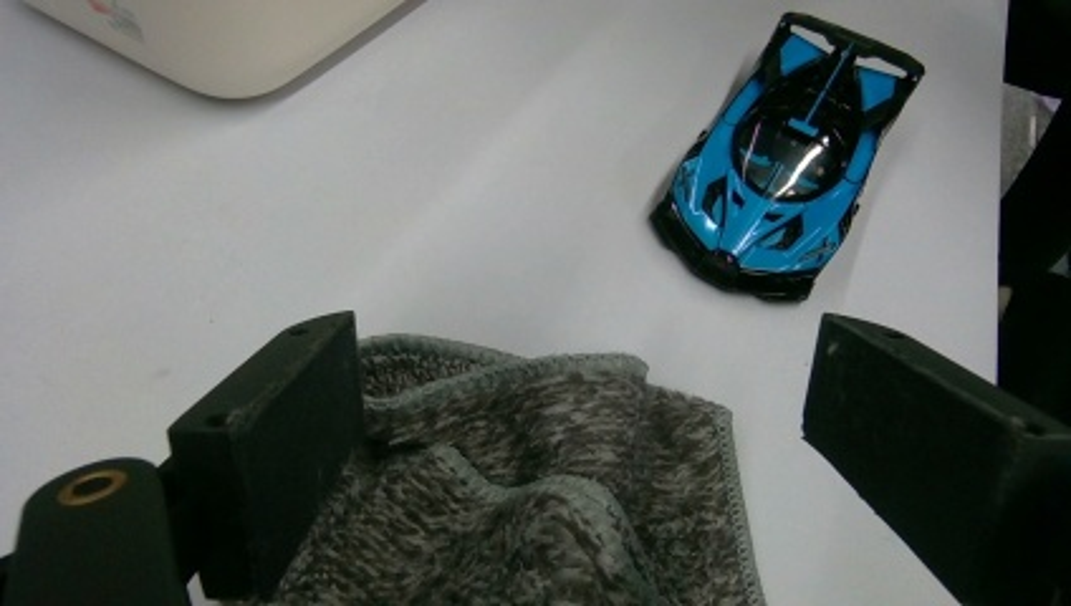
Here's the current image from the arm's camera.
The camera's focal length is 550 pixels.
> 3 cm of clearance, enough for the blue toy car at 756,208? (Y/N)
N
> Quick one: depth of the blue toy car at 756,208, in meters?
0.206 m from the camera.
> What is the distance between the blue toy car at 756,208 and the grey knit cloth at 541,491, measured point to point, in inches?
Around 5.5 in, point to point.
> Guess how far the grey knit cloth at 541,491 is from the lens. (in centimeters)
It's 12.5 cm away.
